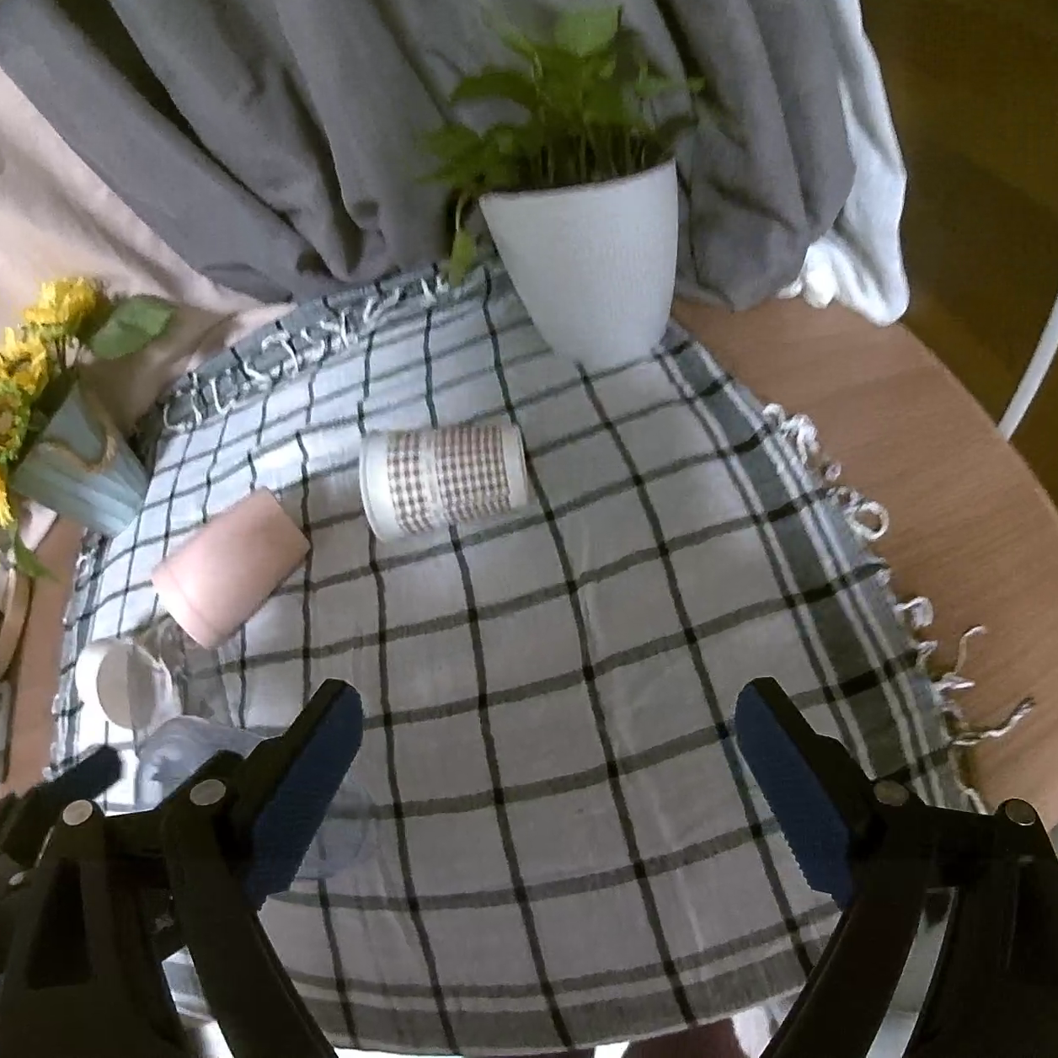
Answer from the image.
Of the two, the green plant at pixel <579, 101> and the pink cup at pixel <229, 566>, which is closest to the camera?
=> The green plant, I think.
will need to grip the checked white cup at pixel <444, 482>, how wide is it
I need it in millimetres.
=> Looks like 58 mm.
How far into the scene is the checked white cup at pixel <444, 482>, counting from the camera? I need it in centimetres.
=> It's roughly 29.1 cm from the lens.
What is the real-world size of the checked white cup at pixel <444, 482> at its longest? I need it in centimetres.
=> It comes to about 9.7 cm.
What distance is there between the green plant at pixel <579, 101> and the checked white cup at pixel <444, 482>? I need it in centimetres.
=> Estimated: 23.5 cm.
